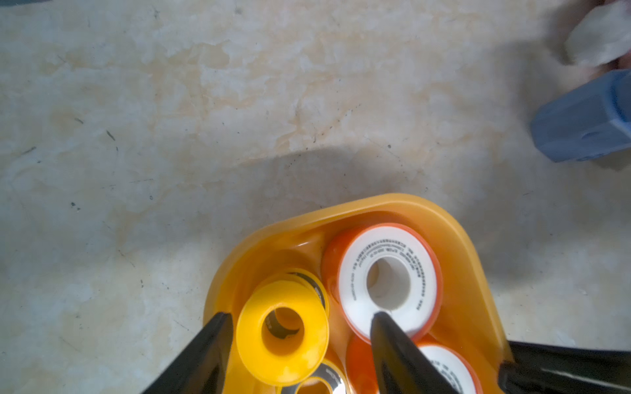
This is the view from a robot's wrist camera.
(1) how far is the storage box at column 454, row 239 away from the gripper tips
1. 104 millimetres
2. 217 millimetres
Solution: 1. 104 millimetres
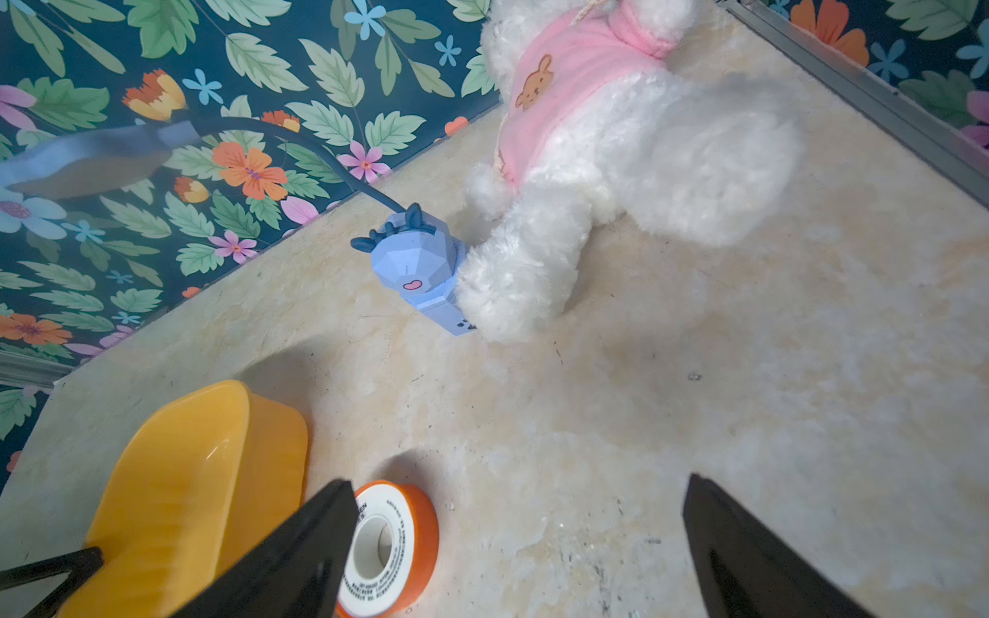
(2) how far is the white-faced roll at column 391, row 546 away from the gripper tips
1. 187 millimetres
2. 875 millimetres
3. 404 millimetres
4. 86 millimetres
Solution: 1. 187 millimetres
